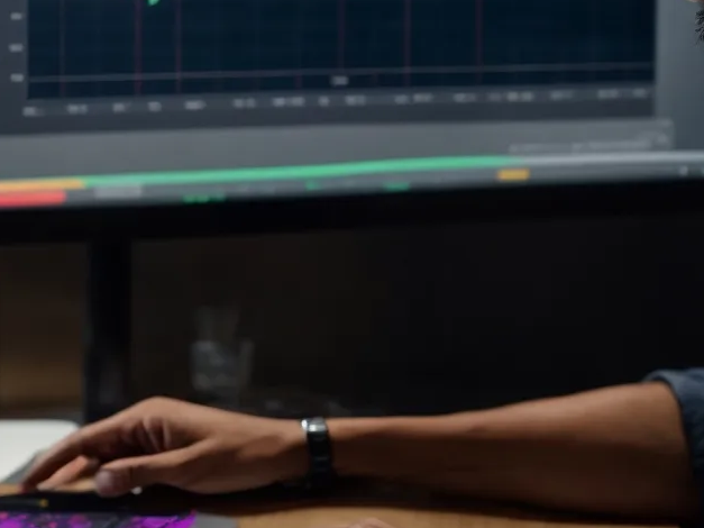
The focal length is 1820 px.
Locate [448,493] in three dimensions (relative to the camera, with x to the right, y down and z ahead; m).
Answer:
(0.07, 0.16, 1.32)

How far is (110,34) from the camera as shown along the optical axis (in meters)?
1.38

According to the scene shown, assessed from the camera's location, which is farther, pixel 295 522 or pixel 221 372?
pixel 221 372

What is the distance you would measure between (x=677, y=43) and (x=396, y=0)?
0.83 feet

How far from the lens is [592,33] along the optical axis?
1539 millimetres

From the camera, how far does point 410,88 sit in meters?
1.49

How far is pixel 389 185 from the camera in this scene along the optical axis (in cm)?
149

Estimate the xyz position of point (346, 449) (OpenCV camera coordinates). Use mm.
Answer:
(-5, 129, 1295)

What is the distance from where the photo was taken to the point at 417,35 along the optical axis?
148cm

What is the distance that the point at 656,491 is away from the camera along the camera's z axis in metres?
1.29

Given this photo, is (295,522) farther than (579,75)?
No

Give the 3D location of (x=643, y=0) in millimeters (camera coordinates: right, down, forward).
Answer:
(244, -221, 1545)

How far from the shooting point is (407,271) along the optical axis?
5.71 ft

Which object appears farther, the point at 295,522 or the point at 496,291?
the point at 496,291

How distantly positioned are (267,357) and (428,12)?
0.39 m

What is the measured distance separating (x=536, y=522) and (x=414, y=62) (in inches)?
16.1

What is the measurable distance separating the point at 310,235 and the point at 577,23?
1.12ft

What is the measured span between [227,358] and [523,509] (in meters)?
0.36

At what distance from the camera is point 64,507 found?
4.03ft

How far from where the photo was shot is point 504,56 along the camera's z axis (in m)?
1.51

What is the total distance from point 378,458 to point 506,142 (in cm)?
34
